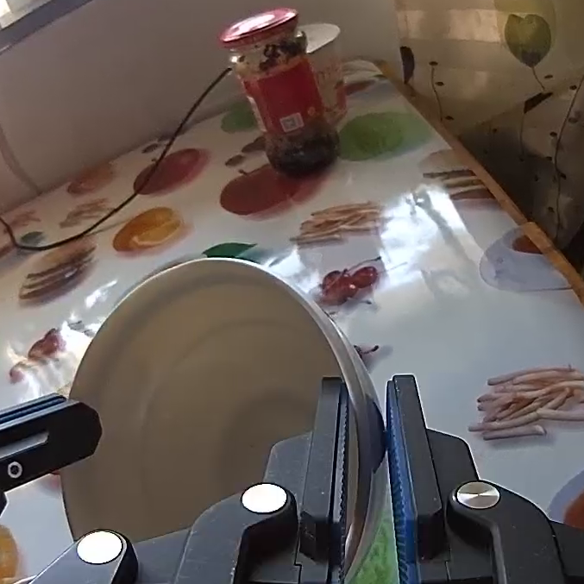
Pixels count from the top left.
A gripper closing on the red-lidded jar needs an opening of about 5.6cm.
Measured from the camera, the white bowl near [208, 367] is 15.8cm away.
